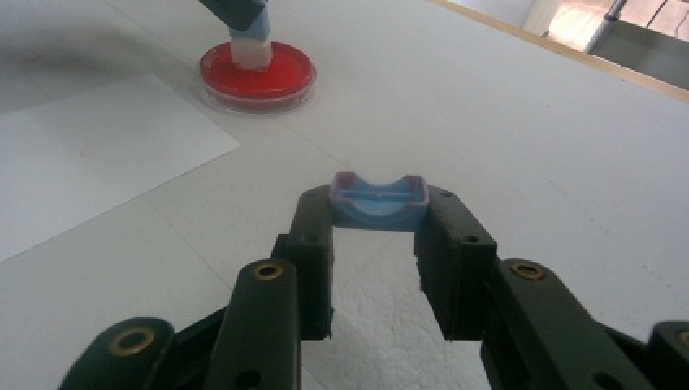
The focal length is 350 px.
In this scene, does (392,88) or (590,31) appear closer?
(392,88)

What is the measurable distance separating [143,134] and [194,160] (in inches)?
1.50

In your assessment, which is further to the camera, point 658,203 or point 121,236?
point 658,203

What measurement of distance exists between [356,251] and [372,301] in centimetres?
2.5

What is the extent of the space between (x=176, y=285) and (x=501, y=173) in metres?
0.187

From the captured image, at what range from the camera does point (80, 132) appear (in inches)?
7.68

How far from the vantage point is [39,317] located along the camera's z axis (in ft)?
0.415

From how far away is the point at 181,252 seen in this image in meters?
0.151

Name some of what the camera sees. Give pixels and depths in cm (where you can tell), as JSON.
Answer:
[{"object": "small blue cap", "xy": [377, 202]}, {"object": "stamp", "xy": [251, 44], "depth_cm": 22.3}]

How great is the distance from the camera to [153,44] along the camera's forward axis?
0.272 metres

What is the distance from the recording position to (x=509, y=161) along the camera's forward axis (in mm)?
225

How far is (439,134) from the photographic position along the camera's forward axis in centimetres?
23.6

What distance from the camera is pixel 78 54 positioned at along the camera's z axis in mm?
250

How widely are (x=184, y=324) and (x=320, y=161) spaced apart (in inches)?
4.28

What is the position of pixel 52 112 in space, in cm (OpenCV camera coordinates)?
(-16.9, -4.7, 20.3)

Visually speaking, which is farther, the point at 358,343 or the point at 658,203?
the point at 658,203

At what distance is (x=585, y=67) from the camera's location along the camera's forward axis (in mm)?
341

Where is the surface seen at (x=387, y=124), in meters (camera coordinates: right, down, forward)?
(0.029, -0.047, 0.236)
